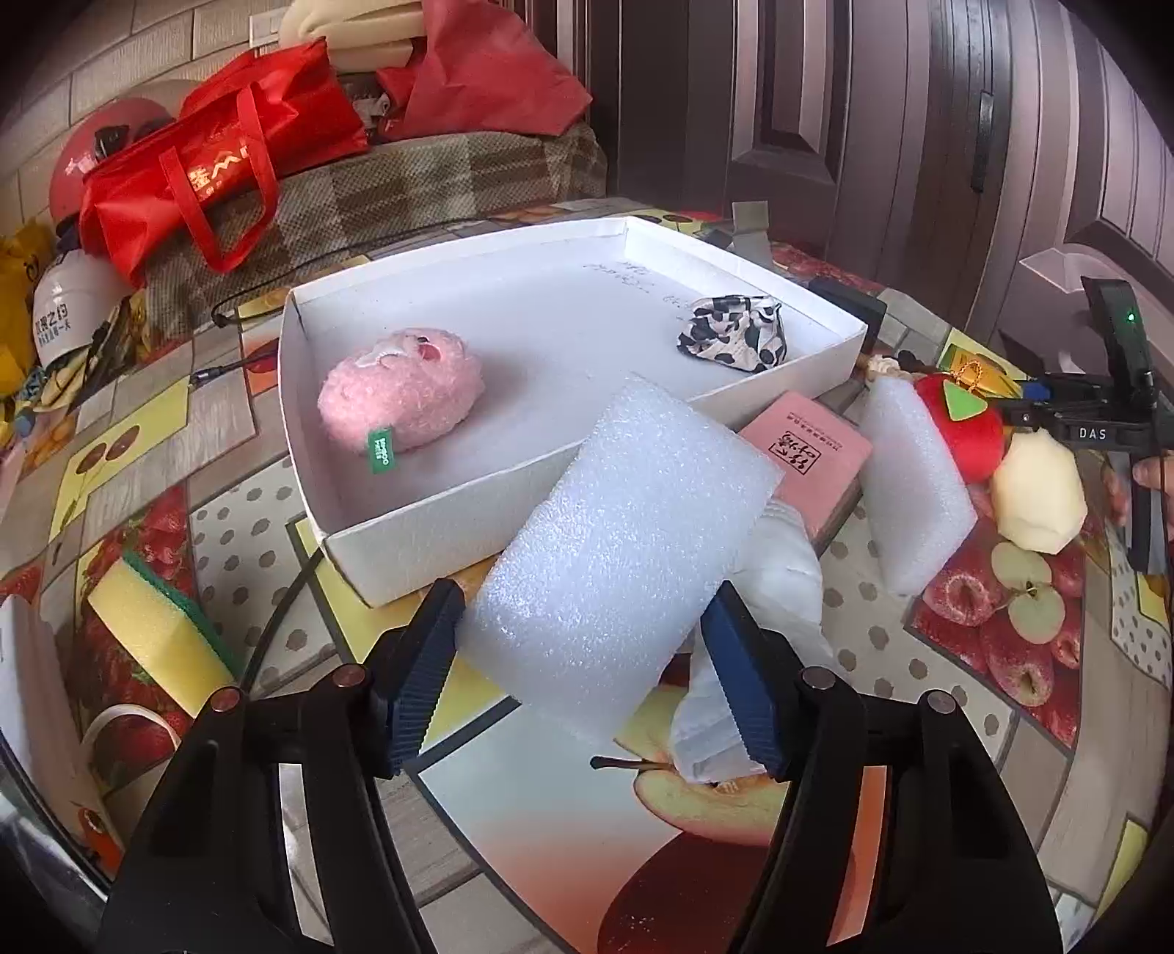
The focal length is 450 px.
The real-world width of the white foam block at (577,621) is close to 4.8 cm.
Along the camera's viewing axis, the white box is 29.3 cm out.
